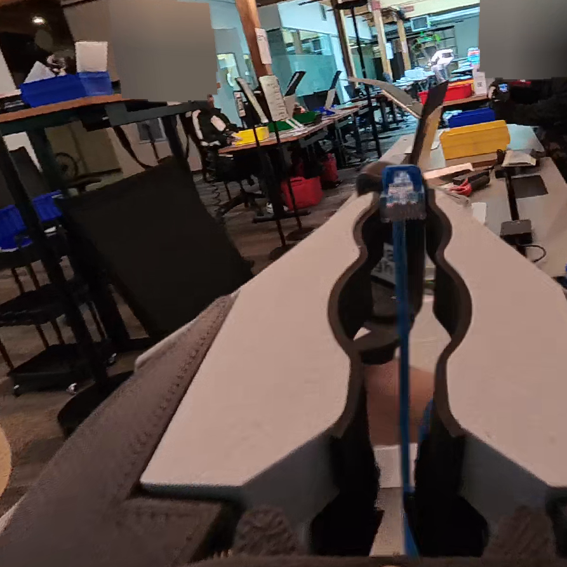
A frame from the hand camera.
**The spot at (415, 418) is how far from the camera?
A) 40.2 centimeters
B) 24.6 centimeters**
A

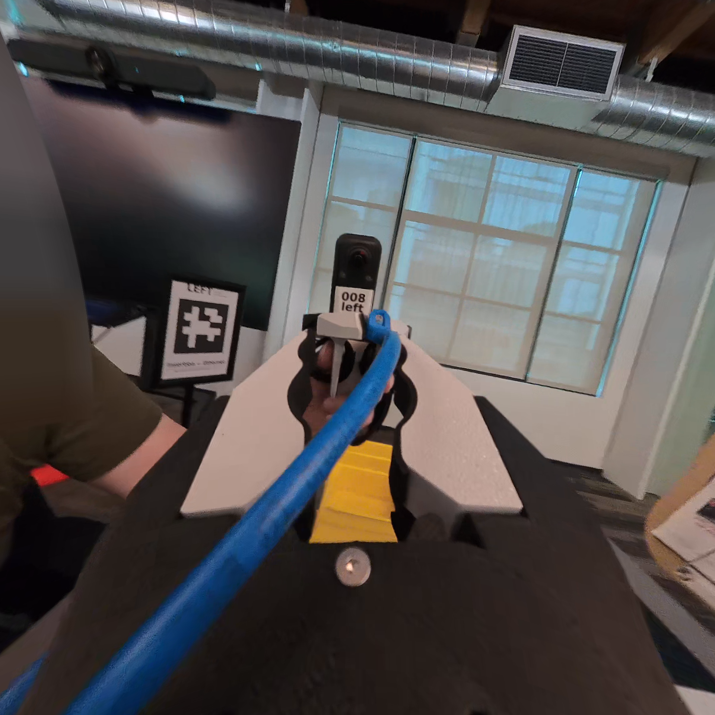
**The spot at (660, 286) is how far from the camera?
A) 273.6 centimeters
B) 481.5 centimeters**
A

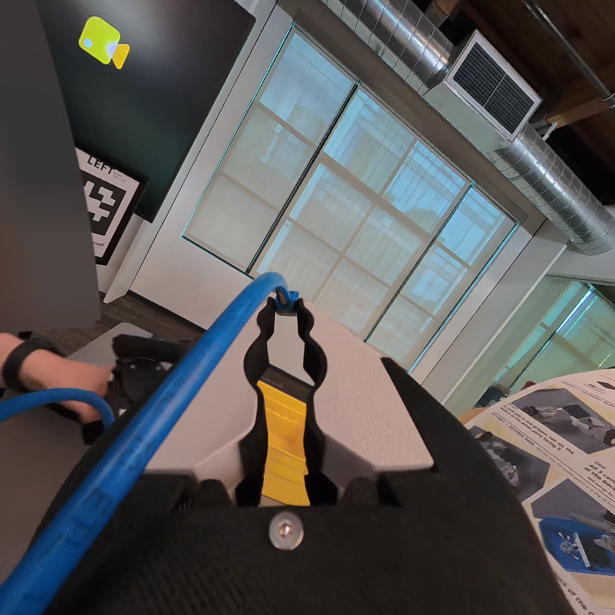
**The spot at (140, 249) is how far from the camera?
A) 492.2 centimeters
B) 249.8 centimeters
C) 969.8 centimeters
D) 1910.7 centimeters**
B

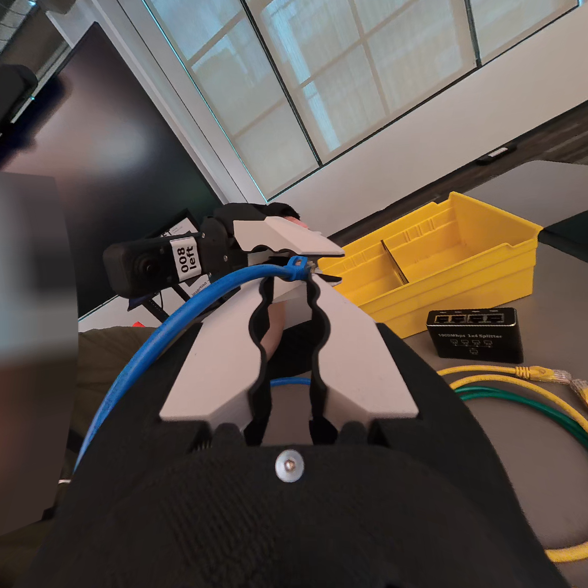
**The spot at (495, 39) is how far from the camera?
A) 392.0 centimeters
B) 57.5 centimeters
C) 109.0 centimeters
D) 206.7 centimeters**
D

